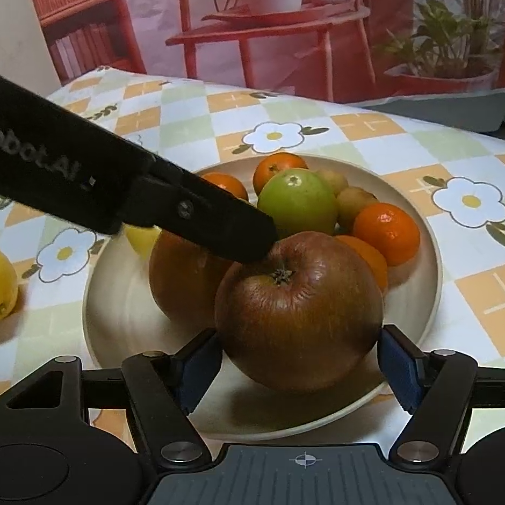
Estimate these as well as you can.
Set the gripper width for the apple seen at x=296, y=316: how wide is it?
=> It measures about 56 mm.
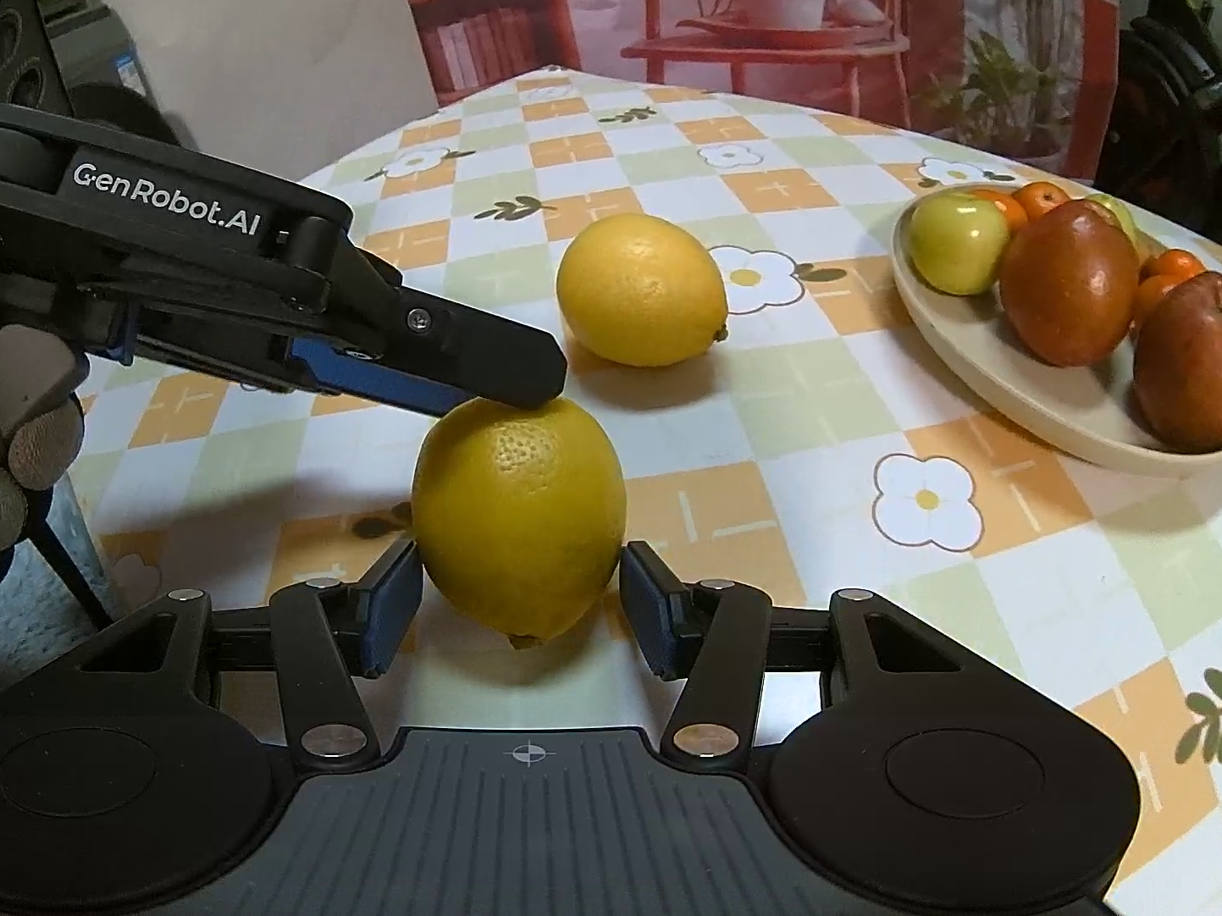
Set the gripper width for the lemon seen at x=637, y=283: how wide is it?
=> It measures about 58 mm.
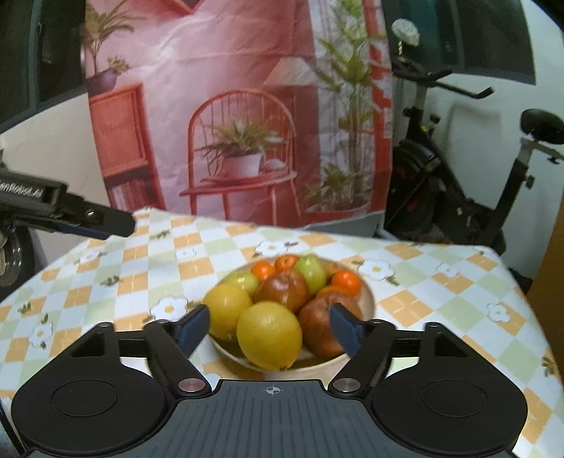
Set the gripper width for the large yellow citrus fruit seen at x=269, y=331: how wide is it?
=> It measures about 56 mm.
